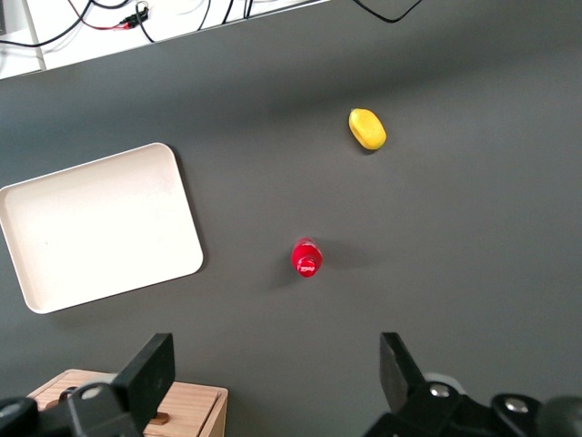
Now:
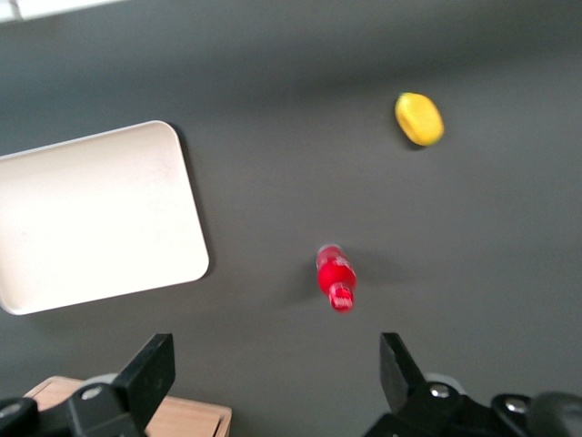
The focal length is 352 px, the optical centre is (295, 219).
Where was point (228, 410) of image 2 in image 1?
[224, 389]
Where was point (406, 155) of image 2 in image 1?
[360, 159]
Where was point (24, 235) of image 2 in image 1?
[45, 244]
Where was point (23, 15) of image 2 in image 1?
[47, 66]
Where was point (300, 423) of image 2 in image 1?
[289, 398]
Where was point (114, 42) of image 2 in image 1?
[120, 83]
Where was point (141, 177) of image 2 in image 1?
[144, 189]
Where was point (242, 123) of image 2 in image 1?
[225, 141]
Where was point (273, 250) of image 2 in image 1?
[256, 244]
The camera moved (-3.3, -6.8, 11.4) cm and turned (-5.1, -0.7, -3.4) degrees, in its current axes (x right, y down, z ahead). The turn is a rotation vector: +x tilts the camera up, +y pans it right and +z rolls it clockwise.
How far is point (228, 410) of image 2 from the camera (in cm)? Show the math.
In image 1: (224, 389)
Lens distortion: small
Without the rotation = (224, 389) rotated by (5.1, 0.7, 3.4) degrees = (222, 347)
Parallax in y = 347 − 410 = -63 px
Pixels from centre = 347 − 219 = 128 px
Depth = (focal length × move down − pixels from centre × move ahead) ÷ parallax = (352 × (-6.8) − 128 × 11.4) ÷ (-63) = (-2393.6 − 1459.2) ÷ (-63) = -3852.8 ÷ (-63) = 61.2 cm
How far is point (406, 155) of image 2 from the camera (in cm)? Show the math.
In image 1: (360, 159)
Lens distortion: small
Without the rotation = (360, 159) rotated by (5.1, 0.7, 3.4) degrees = (370, 130)
Parallax in x = 370 − 406 = -36 px
Pixels from centre = 370 − 295 = 75 px
Depth = (focal length × move right − pixels from centre × move ahead) ÷ parallax = (352 × (-3.3) − 75 × 11.4) ÷ (-36) = (-1161.6 − 855) ÷ (-36) = -2016.6 ÷ (-36) = 56.0 cm
